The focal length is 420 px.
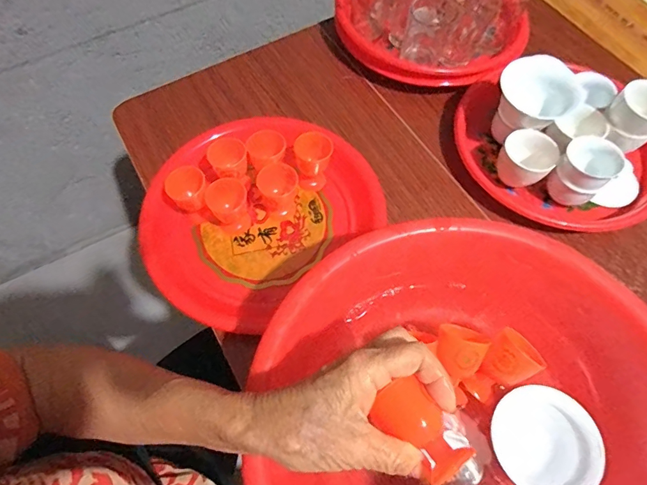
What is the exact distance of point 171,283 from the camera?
0.43 meters

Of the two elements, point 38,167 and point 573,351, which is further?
point 38,167

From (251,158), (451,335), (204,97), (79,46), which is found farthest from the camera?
(79,46)

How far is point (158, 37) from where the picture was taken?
720 millimetres

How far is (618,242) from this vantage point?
46.5 cm

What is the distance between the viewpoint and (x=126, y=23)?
669 millimetres

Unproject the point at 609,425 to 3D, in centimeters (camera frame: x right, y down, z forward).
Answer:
(22.4, 14.5, 33.8)

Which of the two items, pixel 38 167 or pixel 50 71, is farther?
pixel 38 167

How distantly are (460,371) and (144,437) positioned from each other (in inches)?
9.70

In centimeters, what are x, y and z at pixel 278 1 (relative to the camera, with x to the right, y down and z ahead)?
(-8.6, -45.0, 78.7)

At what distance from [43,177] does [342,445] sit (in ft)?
2.78

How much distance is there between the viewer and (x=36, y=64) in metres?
0.65

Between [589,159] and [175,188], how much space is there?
0.45m

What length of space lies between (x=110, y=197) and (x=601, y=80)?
94.9cm

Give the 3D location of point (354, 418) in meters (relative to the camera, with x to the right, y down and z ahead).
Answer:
(0.017, 0.104, 0.246)

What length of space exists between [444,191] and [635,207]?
0.668 ft

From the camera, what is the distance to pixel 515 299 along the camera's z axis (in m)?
0.39

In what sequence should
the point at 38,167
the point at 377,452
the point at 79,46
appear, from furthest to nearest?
the point at 38,167
the point at 79,46
the point at 377,452

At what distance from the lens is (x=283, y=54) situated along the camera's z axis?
59.2 centimetres

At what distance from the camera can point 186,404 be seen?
0.830 feet

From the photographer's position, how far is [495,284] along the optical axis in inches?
15.43

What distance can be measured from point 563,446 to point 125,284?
3.257 feet
